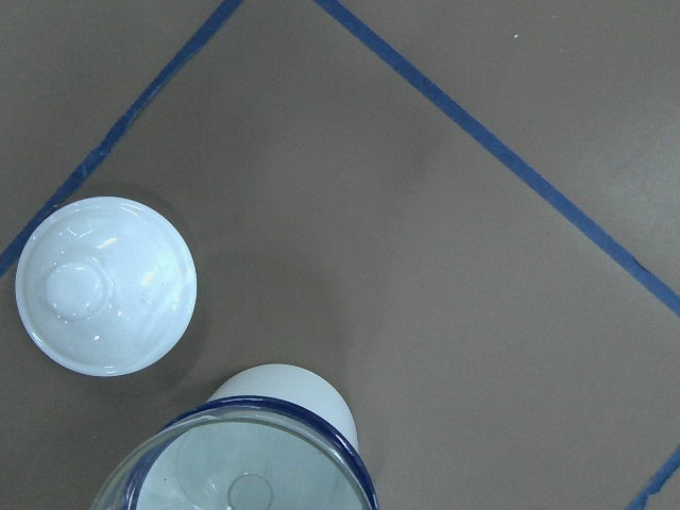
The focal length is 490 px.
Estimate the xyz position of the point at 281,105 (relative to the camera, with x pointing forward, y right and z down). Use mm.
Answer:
(304, -37, -94)

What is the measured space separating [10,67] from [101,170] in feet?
0.280

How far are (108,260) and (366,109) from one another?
175 millimetres

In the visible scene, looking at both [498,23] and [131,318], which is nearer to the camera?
[131,318]

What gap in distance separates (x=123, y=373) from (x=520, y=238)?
0.251 m

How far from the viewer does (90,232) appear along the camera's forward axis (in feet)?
0.921

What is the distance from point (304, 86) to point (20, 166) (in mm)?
181

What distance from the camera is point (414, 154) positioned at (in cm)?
30.4

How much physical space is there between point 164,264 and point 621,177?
0.282 m

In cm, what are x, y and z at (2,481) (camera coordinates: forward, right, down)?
(30.1, -20.8, 13.8)

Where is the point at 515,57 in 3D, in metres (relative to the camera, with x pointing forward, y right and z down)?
(0.306, 0.109, -0.124)

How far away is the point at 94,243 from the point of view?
279mm

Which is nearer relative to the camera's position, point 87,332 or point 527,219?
point 87,332

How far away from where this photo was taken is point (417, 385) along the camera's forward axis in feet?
0.997

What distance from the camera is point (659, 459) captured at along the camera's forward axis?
1.000 ft

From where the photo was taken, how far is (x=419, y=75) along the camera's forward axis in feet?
0.997

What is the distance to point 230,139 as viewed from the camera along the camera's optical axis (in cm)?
30.4

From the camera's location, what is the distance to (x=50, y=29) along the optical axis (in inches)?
11.94

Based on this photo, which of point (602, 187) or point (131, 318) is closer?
point (131, 318)

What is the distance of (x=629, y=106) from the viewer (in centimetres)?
30.6
